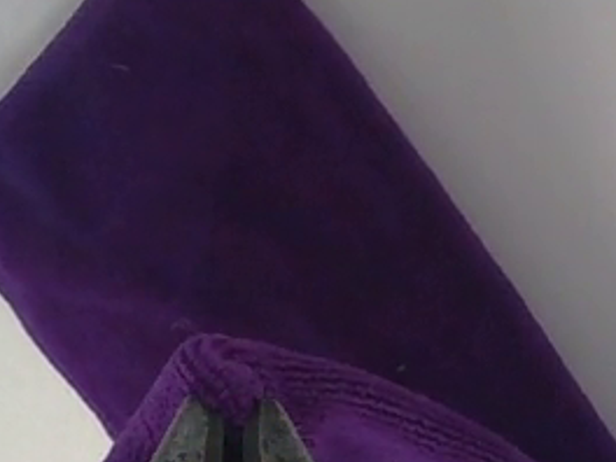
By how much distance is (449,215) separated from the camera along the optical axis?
262 millimetres

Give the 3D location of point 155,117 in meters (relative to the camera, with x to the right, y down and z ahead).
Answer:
(-0.044, -0.032, 0.286)

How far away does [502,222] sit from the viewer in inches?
10.30

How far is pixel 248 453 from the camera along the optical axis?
0.383 ft

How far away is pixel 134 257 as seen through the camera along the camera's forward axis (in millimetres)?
304

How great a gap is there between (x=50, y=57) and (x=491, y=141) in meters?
0.130

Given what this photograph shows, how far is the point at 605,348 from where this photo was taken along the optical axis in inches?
10.32

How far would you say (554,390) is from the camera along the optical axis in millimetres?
264

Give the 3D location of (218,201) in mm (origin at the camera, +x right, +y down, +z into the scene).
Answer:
(-26, -8, 286)

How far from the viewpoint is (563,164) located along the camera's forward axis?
0.822ft

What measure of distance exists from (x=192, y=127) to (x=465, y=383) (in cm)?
10.2

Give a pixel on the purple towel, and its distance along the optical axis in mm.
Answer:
(255, 208), 282 mm

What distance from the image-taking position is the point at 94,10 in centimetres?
28.2

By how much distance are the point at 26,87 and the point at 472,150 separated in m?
0.134
